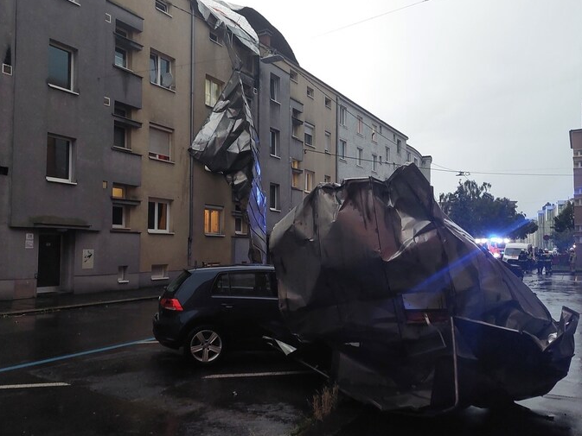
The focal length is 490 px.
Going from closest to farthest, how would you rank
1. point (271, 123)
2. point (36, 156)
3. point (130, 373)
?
point (130, 373) → point (36, 156) → point (271, 123)

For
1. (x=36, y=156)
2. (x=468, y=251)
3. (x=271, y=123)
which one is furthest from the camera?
(x=271, y=123)

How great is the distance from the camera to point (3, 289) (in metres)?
15.0

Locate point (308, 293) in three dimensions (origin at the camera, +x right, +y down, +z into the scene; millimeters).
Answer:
(170, 743, 4785)

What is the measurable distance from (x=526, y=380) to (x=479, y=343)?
2.12 ft

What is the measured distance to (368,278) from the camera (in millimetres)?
4430

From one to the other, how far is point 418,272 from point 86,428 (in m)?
3.49

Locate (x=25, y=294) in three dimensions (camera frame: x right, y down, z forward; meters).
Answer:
(-8.63, 2.50, 15.60)

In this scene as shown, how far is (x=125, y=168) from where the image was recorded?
1944 cm

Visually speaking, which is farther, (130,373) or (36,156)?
(36,156)

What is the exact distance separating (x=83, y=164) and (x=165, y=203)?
4.57 m

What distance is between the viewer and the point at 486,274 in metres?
4.57

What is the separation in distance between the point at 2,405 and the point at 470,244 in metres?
5.22

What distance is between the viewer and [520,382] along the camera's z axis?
4.48 m

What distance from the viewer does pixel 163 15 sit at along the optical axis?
2169cm

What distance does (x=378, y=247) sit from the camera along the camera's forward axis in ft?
14.5

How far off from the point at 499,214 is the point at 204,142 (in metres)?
46.9

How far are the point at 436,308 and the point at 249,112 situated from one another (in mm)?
20181

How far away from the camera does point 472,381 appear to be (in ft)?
14.1

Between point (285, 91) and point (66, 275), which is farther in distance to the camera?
point (285, 91)

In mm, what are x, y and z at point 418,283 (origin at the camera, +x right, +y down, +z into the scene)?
(1148, 590, 4366)

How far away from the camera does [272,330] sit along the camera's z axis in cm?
697

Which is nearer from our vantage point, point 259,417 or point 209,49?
point 259,417
